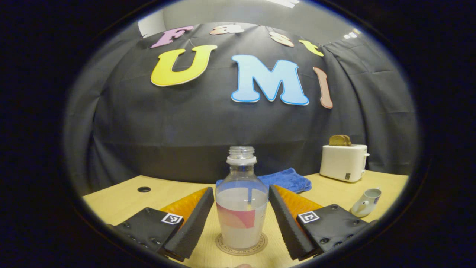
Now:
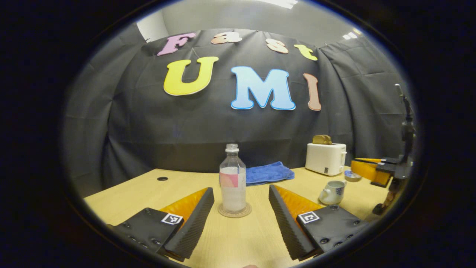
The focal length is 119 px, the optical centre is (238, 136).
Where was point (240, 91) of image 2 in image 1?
[243, 80]
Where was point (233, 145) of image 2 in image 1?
[245, 150]
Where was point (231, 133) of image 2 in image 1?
[232, 132]
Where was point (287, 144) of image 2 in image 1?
[300, 147]
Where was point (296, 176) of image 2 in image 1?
[313, 186]
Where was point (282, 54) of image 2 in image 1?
[288, 47]
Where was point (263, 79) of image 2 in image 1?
[270, 69]
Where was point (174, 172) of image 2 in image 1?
[161, 181]
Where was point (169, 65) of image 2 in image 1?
[160, 55]
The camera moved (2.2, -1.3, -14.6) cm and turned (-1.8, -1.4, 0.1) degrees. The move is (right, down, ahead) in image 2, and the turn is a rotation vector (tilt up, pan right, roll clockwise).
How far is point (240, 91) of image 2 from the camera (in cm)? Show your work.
Same point in image 1: (243, 80)
Lens distortion: too large to triangulate
Depth ~ 62.3 cm
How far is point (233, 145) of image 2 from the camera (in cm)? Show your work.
Same point in image 1: (245, 150)
Lens distortion: small
Corrected for the turn = (245, 150) rotated by (1.8, 1.4, -0.1) degrees = (248, 146)
Shift in x = 248 - 233 = 15 px
Pixels from centre = 248 - 238 = 10 px
Depth = (focal length * move right - pixels from centre * move ahead) / shift = (119 * 2.2 - 10 * (-14.6)) / 15 = (261.8 - (-146)) / 15 = 407.8 / 15 = 27.2 cm
